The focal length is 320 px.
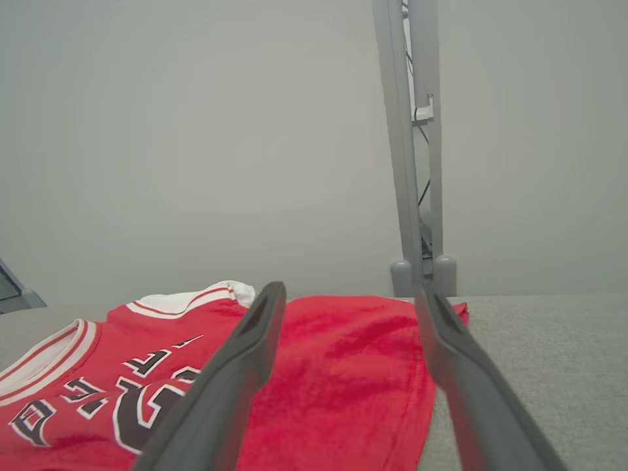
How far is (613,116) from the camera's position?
0.368m

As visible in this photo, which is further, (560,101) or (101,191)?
(101,191)

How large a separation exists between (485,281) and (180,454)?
1.931 feet

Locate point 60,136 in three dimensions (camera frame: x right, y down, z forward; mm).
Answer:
(-463, -180, 635)

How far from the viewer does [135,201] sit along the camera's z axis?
66.6 cm

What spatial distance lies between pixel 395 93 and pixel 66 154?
2.018 feet

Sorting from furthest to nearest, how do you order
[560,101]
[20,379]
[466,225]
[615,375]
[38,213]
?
[38,213]
[466,225]
[560,101]
[20,379]
[615,375]

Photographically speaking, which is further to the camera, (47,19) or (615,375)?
(47,19)

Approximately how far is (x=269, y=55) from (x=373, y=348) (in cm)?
42.2

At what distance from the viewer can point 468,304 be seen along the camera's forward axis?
0.256 meters

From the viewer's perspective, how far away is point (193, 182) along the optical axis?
0.606 meters

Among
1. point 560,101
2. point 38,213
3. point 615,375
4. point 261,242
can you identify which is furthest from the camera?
point 38,213

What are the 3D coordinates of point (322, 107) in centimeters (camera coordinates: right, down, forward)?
(1.2, -18.4, 47.9)

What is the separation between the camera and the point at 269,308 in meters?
0.092

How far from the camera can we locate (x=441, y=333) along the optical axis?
77 mm

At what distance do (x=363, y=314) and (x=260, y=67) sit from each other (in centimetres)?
39.2

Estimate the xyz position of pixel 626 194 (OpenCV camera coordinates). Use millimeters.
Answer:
(429, -59, 400)

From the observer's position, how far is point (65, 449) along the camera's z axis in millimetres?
195

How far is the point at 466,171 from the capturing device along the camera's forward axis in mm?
465

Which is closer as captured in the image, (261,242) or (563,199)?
(563,199)

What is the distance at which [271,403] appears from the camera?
0.670 feet

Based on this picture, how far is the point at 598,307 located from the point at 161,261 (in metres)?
0.751

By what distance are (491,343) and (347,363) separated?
104 mm
